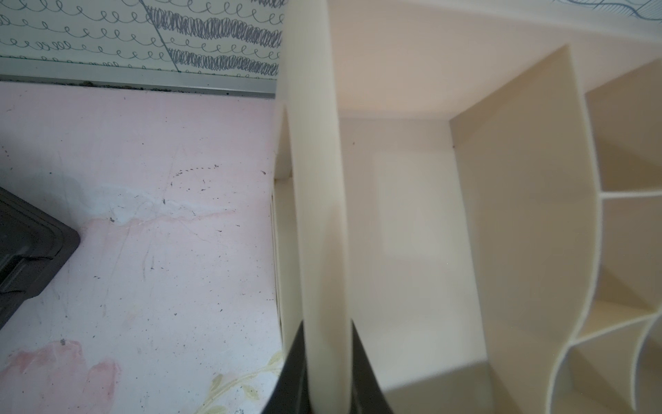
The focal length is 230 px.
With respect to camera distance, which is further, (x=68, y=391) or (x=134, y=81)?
(x=134, y=81)

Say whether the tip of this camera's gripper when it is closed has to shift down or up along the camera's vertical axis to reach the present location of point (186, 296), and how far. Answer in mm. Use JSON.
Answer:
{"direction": "down", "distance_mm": 59}

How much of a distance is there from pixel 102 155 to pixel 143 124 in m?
0.057

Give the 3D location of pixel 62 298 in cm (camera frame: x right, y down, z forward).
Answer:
(-29.0, 10.0, 25.4)

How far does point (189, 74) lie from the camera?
13.16 inches

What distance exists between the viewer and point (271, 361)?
29.8 cm

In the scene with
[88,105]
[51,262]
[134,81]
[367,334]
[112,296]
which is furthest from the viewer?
[134,81]

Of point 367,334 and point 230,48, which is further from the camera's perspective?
point 230,48

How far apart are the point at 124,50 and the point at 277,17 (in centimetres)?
20.0

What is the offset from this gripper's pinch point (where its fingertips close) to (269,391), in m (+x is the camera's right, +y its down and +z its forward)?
(-0.072, 0.173, 0.197)

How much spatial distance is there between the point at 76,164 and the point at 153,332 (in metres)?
0.208

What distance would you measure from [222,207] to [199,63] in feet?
0.628

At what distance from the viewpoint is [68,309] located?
25.5cm

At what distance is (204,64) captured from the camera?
0.326 metres

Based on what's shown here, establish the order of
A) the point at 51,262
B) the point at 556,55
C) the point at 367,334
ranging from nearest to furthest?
the point at 556,55
the point at 367,334
the point at 51,262

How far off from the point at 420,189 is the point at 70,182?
1.246 feet

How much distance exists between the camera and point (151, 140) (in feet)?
0.979

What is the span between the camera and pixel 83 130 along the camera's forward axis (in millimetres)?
281

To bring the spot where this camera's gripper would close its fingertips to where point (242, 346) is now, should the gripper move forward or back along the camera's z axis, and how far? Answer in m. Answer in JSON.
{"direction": "forward", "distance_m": 0.197}

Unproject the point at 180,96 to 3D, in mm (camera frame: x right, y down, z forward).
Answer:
(-198, -134, 315)

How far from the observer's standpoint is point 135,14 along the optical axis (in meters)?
0.248

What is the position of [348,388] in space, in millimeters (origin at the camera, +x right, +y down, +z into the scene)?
(6, 49, 64)

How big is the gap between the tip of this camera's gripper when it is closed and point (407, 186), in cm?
10.1

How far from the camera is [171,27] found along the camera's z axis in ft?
0.876

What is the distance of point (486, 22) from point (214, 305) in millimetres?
340

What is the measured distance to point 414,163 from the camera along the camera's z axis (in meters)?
0.158

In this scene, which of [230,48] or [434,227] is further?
[230,48]
